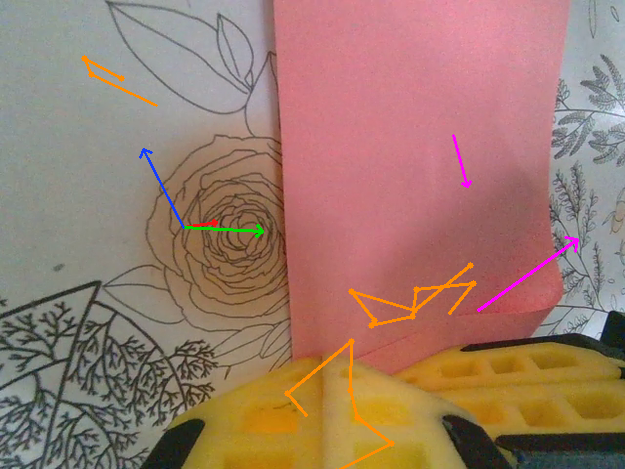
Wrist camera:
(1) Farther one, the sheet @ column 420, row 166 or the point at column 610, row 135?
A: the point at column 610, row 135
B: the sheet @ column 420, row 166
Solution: A
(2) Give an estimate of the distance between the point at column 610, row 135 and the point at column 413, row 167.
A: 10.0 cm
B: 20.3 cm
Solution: A
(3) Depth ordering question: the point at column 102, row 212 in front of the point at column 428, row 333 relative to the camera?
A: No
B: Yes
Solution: B
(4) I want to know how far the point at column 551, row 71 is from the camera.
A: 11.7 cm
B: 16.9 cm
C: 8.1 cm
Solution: A
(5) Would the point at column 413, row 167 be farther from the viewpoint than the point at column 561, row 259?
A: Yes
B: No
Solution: B
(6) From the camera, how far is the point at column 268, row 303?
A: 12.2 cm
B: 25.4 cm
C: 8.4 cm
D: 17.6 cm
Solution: C
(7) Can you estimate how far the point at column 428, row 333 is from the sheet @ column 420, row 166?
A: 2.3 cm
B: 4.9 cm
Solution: B
